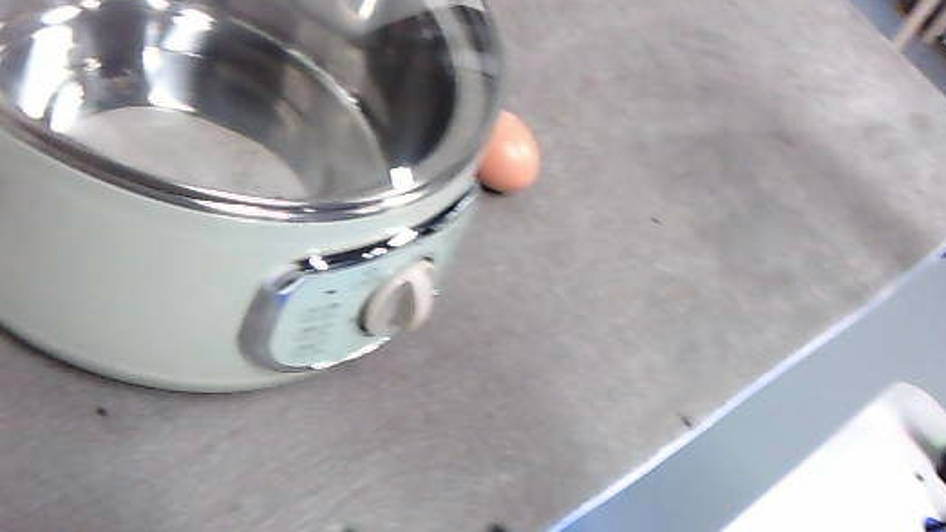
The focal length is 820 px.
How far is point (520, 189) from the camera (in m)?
0.531
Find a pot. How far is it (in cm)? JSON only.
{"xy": [185, 165], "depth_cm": 43.1}
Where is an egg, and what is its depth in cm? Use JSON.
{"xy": [510, 160], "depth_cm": 50.6}
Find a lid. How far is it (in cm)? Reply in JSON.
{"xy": [302, 87], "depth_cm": 44.0}
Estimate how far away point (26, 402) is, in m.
0.349
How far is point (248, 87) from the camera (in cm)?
44.5
